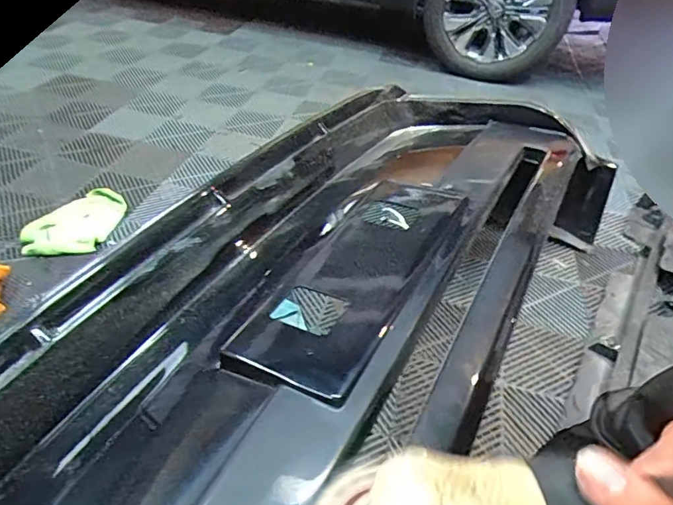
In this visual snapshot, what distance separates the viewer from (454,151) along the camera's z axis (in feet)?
2.826

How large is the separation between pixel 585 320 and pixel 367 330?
0.938 metres

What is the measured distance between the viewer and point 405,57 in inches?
91.25

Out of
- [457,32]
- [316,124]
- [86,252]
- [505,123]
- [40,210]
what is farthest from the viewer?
[457,32]

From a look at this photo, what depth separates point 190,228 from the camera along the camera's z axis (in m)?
0.524

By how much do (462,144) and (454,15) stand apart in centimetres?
153.4

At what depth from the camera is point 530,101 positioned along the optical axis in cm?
217.3

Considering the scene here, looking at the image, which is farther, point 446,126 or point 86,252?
point 86,252

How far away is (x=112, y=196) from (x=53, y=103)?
28.04 inches

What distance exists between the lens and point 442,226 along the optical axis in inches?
22.70

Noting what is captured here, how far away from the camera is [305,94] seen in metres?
1.910

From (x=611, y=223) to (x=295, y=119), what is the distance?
111.9cm

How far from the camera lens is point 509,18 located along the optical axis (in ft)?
6.878

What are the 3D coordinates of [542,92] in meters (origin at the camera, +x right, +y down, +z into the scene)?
(0.880, -0.686, 2.204)

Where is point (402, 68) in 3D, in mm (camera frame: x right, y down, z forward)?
(293, -825, 2266)

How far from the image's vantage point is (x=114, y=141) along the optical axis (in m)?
1.565

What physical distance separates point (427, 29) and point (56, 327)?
2.210 m

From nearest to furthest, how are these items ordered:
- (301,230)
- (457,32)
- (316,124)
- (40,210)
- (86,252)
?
(301,230) → (316,124) → (86,252) → (40,210) → (457,32)

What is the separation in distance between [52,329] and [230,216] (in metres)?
0.229

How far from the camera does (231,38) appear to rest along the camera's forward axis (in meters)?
2.302

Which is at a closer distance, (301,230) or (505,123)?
(301,230)

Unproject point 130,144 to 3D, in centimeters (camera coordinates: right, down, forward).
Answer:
(-66.3, -34.6, 155.6)

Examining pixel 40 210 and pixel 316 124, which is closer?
pixel 316 124
